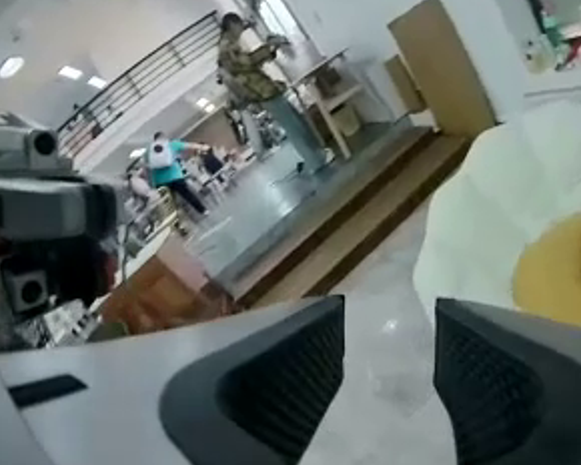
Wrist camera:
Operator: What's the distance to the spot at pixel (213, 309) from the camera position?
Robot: 6.8 feet.
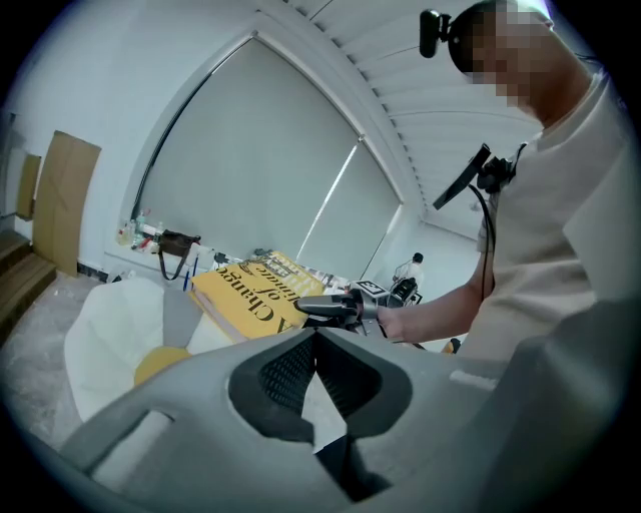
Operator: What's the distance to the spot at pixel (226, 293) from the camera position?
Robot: 0.7 feet.
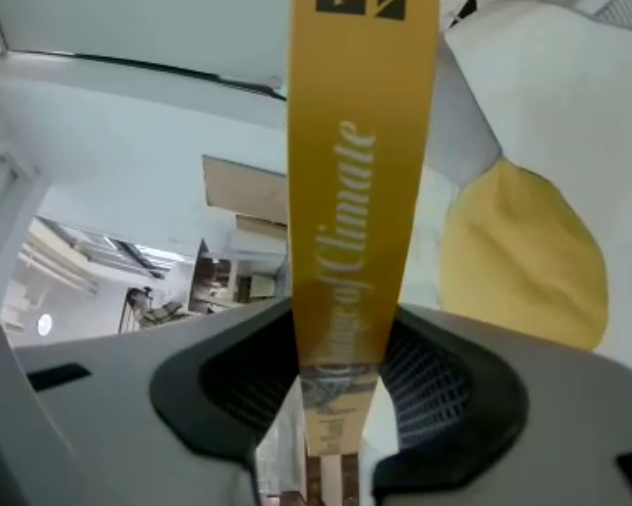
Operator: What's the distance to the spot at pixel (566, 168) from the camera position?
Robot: 0.7 feet.
